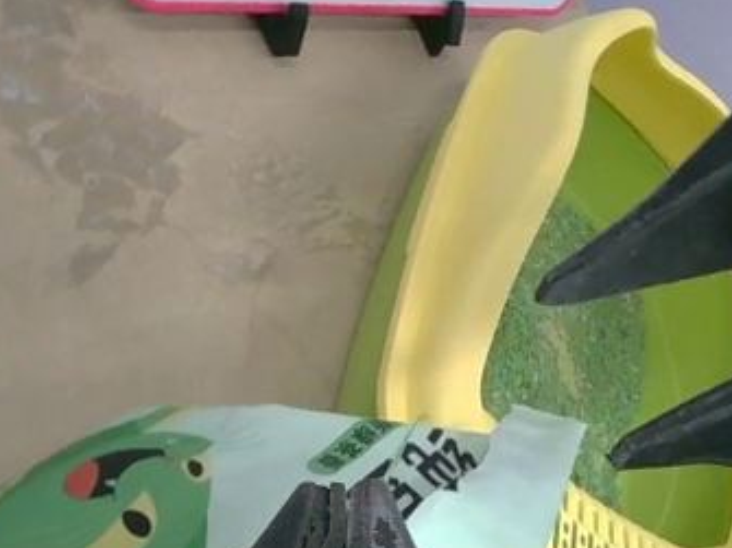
Question: Measure the straight-line distance from the surface at [536, 398] to the surface at [713, 217]. (in centimeters)
Answer: 35.6 cm.

Question: From where this photo was taken, how far away is the surface at [451, 68], in centimeters?
Answer: 69.0 cm.

Question: Judging by depth only, is the surface at [411, 394] nearer to the viewer than the surface at [420, 498]? (Y/N)
Answer: N.

